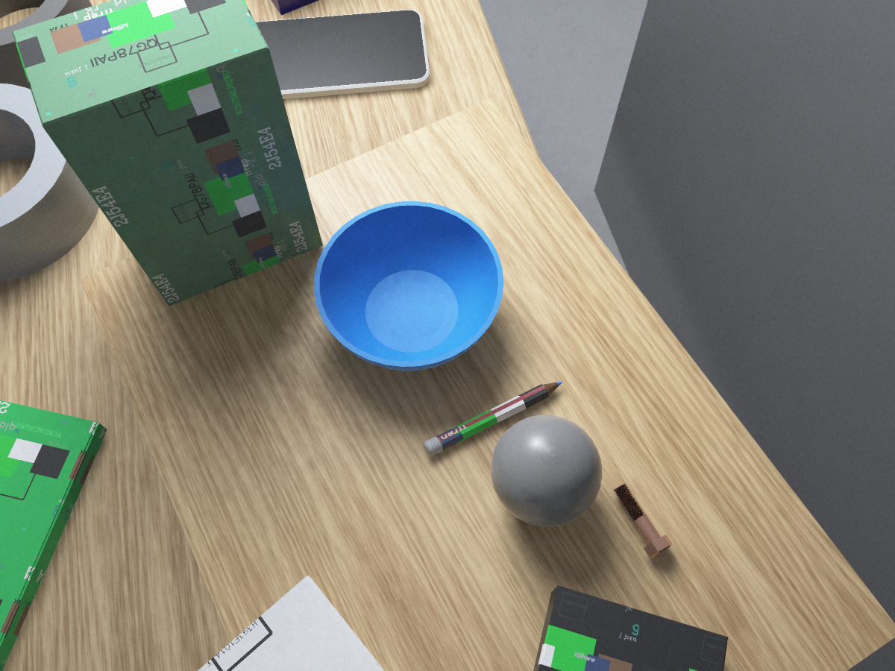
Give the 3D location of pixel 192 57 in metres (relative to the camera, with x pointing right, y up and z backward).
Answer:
(-0.111, 0.122, -0.339)

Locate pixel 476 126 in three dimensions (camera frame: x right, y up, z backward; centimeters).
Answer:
(2.0, 14.3, -53.0)

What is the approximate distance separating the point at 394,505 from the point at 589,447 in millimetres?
111

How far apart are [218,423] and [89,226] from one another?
0.165 meters

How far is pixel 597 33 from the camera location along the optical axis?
1652mm

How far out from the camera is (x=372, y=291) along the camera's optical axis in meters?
0.470

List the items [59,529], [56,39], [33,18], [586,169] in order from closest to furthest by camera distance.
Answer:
[56,39], [59,529], [33,18], [586,169]

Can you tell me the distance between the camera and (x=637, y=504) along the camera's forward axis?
1.346ft

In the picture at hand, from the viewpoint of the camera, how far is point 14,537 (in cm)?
40.0

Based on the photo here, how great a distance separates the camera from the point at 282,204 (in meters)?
0.437

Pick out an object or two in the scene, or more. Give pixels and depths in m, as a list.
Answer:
- phone (347, 53): 0.549 m
- bolt (643, 523): 0.405 m

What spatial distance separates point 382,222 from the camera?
18.09 inches

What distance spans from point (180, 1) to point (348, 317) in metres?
0.185

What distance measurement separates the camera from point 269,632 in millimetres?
381

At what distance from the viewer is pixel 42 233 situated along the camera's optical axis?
1.519ft

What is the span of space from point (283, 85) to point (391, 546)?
0.322m

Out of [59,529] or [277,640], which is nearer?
[277,640]

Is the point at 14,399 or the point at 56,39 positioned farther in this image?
the point at 14,399
